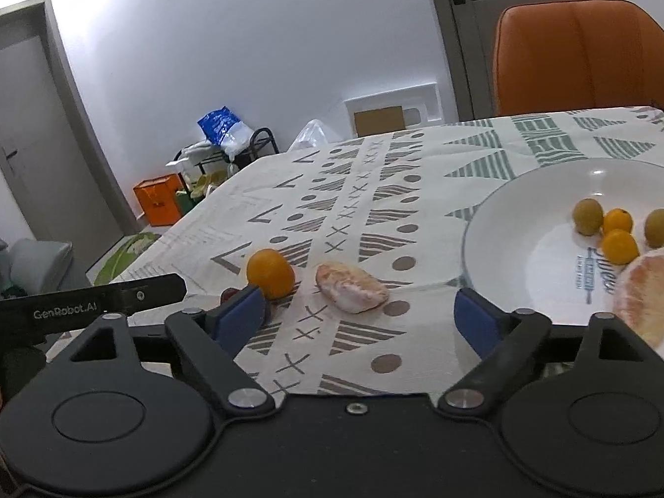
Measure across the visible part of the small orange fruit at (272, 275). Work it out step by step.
True size ≈ 4.2 cm
Edge pixels: (251, 256), (290, 291)
Apparent size = √((290 − 251)² + (291 − 256)²) = 52 px
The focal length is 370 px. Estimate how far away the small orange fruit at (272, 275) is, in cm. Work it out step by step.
Depth = focal length × true size / apparent size = 370 × 4.2 / 52 = 29.9 cm
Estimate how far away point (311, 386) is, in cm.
20.4
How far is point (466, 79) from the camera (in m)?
1.577
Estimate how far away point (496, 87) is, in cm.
63.0
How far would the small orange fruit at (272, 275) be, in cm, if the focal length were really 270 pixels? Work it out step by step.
Depth = focal length × true size / apparent size = 270 × 4.2 / 52 = 21.8 cm
